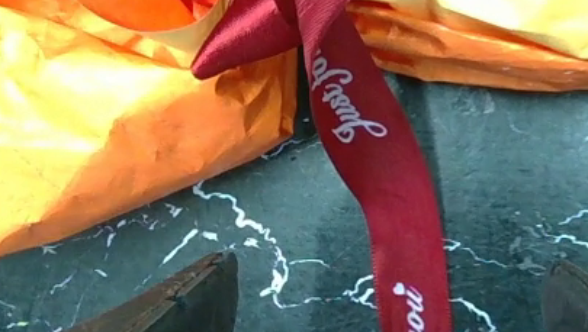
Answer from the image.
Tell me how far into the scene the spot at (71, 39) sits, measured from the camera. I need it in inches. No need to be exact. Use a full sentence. The camera is separated from the spot at (71, 39) by 7 inches.
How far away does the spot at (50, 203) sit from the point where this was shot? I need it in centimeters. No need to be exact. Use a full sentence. In this image, the depth of the spot at (50, 203) is roughly 17 centimeters.
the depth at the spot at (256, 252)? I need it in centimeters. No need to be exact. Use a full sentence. The z-distance from the camera to the spot at (256, 252) is 22 centimeters.
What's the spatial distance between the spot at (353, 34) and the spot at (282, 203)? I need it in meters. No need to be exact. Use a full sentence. The segment joining the spot at (353, 34) and the spot at (282, 203) has a length of 0.08 meters.
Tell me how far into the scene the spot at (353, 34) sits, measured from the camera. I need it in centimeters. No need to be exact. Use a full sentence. Along the camera's viewing axis, the spot at (353, 34) is 15 centimeters out.
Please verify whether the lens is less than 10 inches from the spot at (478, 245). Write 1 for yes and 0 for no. 1
